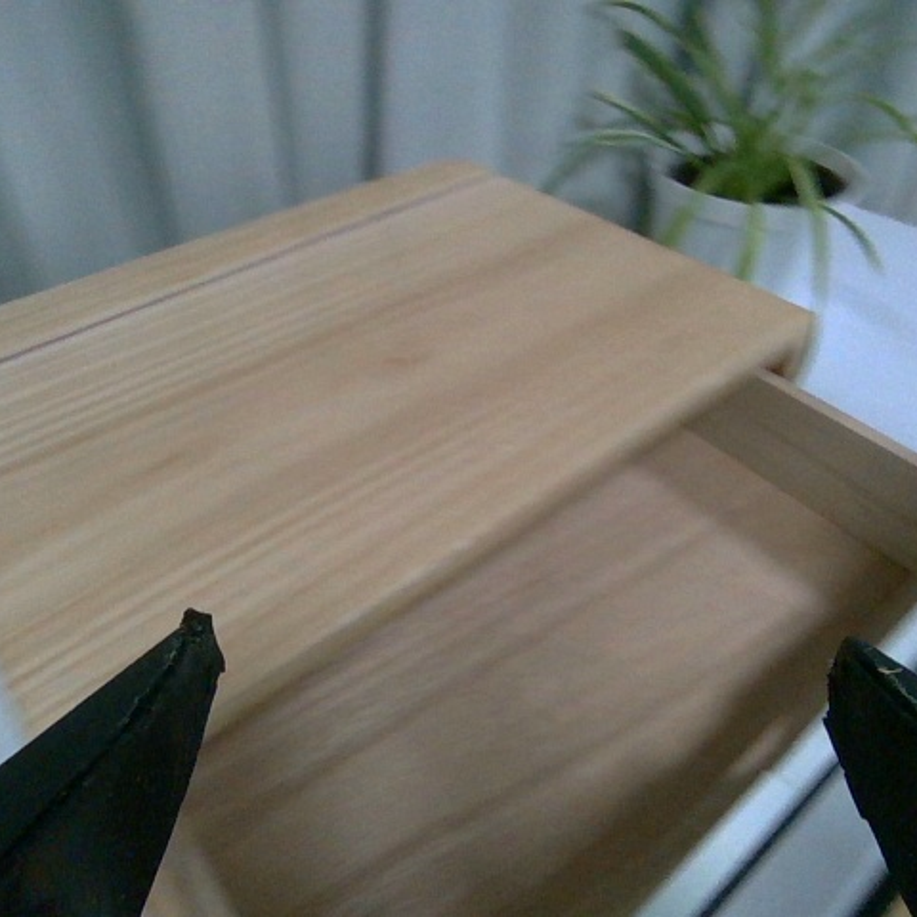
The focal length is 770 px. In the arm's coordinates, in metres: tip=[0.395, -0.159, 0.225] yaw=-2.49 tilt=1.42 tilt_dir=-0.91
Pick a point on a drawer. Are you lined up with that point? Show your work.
Drawer: at (528, 746)
Spot straight below the gripper: (492, 914)
Offset right in the image ≈ 0.020 m
Offset up in the image ≈ 0.093 m
Image right, in the arm's axes = (cos(yaw), sin(yaw)) = (cos(-2.49), sin(-2.49)) = (-0.795, -0.606)
Image up, in the arm's axes = (-sin(yaw), cos(yaw)) = (0.606, -0.795)
Move = offset right × image right + offset up × image up = 0.020 × (-0.795, -0.606) + 0.093 × (0.606, -0.795) = (0.040, -0.086) m
Goal = tip + move = (0.395, -0.159) + (0.040, -0.086) = (0.435, -0.245) m
Length of the move = √(0.040² + (-0.086)²) = 0.095 m
Lined up (within 0.02 m)? 0.095 ≥ 0.02, so no
